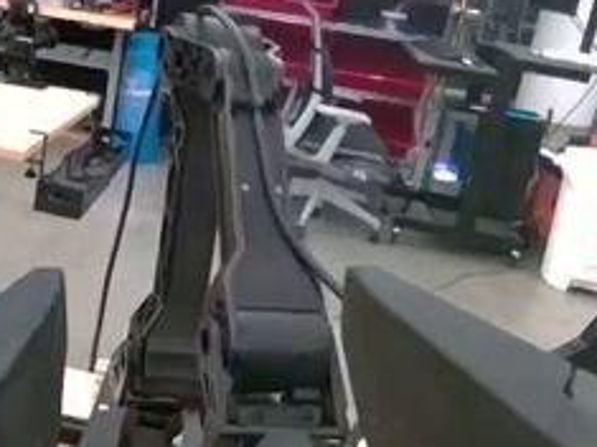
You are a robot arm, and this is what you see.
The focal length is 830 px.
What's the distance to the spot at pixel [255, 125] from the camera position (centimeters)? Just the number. 55.8
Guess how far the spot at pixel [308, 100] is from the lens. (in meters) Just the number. 4.206
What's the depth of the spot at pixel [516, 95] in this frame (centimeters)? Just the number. 402.6
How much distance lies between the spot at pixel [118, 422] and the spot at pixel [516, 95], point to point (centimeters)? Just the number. 354.0
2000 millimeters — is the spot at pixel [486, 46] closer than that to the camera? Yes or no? no
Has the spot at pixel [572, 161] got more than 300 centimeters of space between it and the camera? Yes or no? yes
